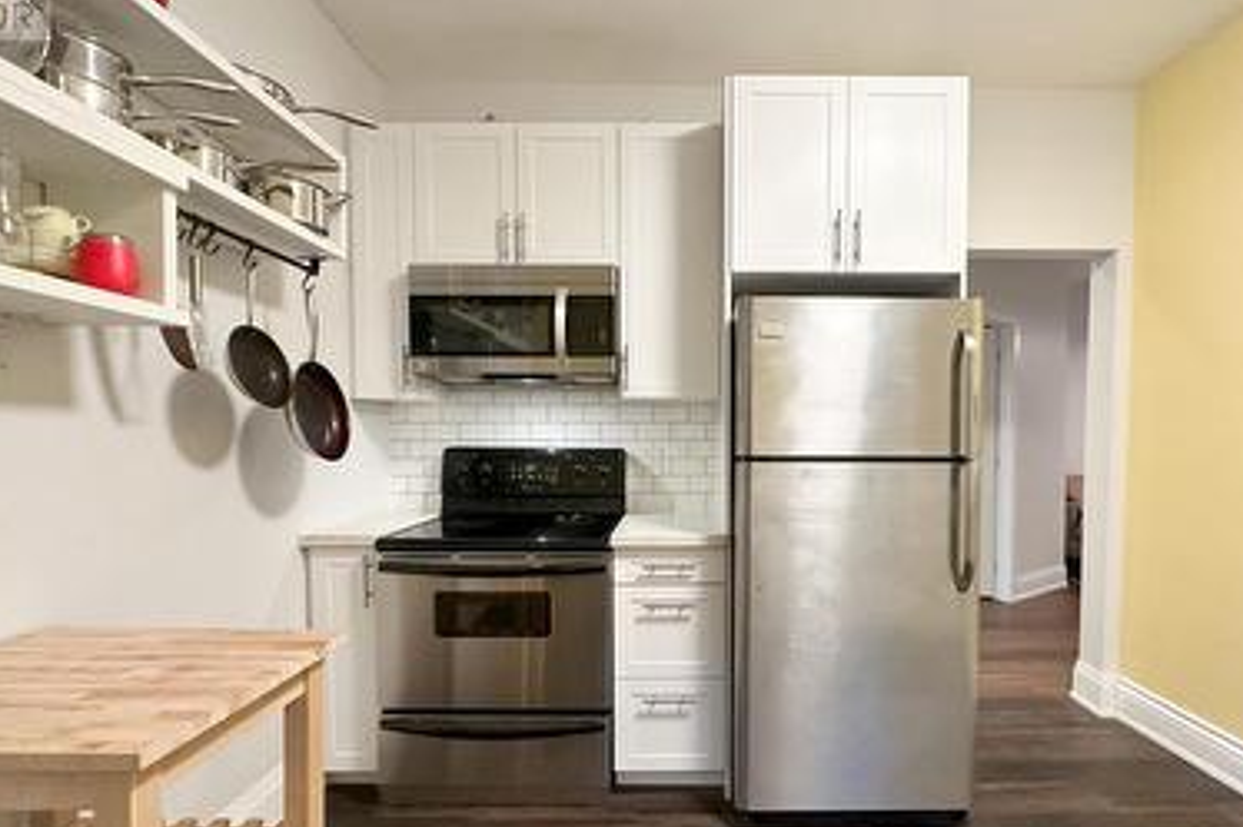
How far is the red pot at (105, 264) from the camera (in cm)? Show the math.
Opposite edges: (69, 264), (140, 264)
True size ≈ 11.7 cm
Size in the image = 140 - 69 = 71 px
Focal length ≈ 740 px
Depth = focal length · true size / size in the image = 740 · 11.7 / 71 = 121.9 cm
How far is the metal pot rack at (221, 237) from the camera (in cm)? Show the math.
Opposite edges: (177, 225), (319, 275)
True size ≈ 37.2 cm
Size in the image = √((319 - 177)² + (275 - 225)²) = 151 px
Depth = focal length · true size / size in the image = 740 · 37.2 / 151 = 182.3 cm
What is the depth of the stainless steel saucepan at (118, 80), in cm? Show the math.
Opposite edges: (41, 58), (240, 126)
True size ≈ 34.7 cm
Size in the image = √((240 - 41)² + (126 - 58)²) = 210 px
Depth = focal length · true size / size in the image = 740 · 34.7 / 210 = 122.3 cm
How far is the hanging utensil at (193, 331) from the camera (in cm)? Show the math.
Opposite edges: (190, 248), (191, 372)
True size ≈ 30.6 cm
Size in the image = √((191 - 190)² + (372 - 248)²) = 124 px
Depth = focal length · true size / size in the image = 740 · 30.6 / 124 = 182.6 cm
